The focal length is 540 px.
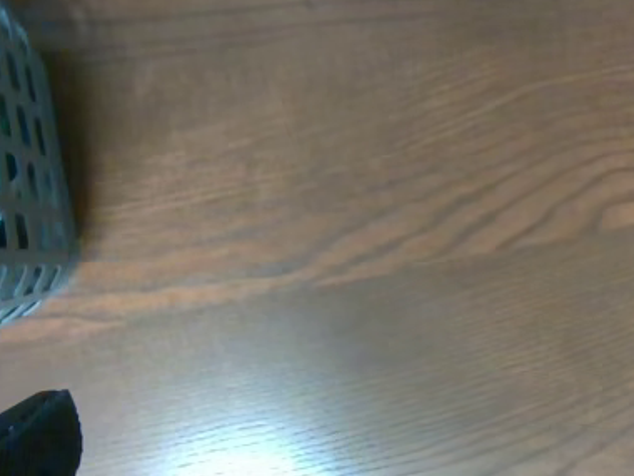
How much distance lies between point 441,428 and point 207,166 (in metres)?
0.265

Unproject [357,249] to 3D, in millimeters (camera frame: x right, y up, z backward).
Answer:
(32, -9, -410)

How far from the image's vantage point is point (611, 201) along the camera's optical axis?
0.396m

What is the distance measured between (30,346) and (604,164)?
456 millimetres

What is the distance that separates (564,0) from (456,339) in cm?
28.2

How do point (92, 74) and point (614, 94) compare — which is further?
point (92, 74)

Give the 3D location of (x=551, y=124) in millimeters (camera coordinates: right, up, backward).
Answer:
(184, 89, -404)

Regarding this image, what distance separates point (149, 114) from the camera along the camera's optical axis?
1.411 ft

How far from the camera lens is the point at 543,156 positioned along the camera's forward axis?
0.403 m

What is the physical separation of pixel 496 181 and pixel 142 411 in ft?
1.037

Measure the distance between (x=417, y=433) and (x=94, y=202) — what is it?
298mm

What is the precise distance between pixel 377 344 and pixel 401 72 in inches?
8.27

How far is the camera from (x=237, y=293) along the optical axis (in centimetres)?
41.6

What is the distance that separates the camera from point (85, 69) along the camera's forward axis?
1.432 feet

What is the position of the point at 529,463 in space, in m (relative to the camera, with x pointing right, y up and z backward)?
(0.160, -0.170, -0.389)

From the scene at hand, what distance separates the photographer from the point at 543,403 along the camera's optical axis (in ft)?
1.284

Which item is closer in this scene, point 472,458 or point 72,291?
point 472,458

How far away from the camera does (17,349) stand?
0.426m

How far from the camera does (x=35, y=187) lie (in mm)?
362

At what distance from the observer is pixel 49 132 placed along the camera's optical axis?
16.20 inches
